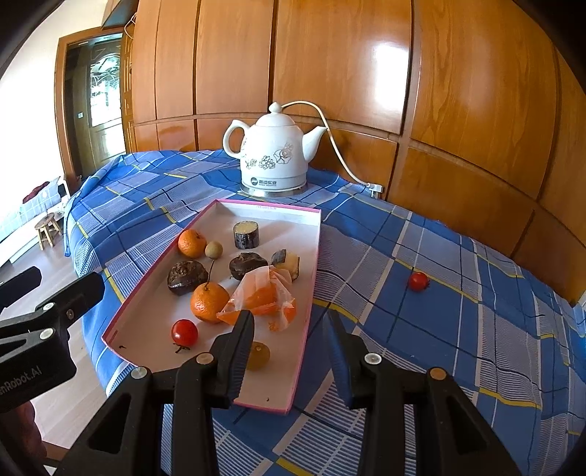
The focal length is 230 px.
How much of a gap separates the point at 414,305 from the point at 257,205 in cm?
28.9

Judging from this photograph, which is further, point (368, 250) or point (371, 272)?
point (368, 250)

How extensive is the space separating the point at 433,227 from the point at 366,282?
0.270 meters

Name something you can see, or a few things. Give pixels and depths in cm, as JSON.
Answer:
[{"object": "white kettle", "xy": [273, 154], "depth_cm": 40.5}, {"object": "stray cherry tomato", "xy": [418, 281], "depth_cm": 26.9}]

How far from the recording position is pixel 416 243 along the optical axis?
36.6 centimetres

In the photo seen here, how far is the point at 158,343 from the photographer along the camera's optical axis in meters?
0.189

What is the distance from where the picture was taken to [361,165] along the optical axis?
1.684ft

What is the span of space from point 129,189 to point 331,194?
56.4 cm

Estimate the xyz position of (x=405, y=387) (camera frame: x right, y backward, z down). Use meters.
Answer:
(0.042, -0.063, 0.048)

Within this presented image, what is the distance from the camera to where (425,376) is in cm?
6.4

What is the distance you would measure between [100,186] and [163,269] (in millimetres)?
639

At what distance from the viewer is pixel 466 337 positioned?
0.696 ft

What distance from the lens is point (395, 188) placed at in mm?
494

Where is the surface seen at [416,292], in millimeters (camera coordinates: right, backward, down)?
(179, -275, 51)

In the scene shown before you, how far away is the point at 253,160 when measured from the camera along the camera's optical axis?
42.0 centimetres

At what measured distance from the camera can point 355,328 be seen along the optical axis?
21.3 cm

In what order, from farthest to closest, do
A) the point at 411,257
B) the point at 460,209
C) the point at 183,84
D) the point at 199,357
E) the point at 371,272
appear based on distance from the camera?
the point at 183,84 → the point at 460,209 → the point at 411,257 → the point at 371,272 → the point at 199,357

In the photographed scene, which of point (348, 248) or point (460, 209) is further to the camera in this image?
point (460, 209)
